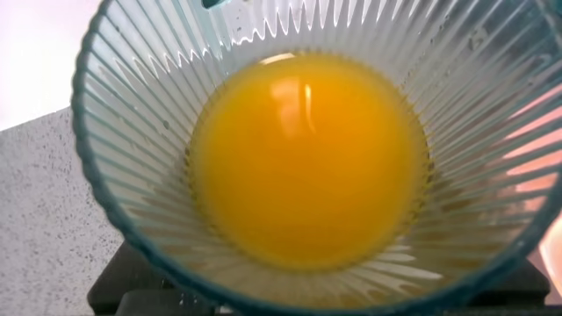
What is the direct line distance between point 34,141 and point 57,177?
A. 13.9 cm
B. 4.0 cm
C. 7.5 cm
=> C. 7.5 cm
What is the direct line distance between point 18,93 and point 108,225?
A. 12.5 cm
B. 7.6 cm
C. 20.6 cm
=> C. 20.6 cm
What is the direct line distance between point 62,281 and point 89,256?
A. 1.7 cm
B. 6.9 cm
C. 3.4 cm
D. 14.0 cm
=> C. 3.4 cm
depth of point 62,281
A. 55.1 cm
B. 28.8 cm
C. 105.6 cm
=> B. 28.8 cm
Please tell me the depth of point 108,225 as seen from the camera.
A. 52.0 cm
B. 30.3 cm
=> B. 30.3 cm
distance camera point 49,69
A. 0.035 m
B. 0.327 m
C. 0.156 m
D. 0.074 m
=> B. 0.327 m
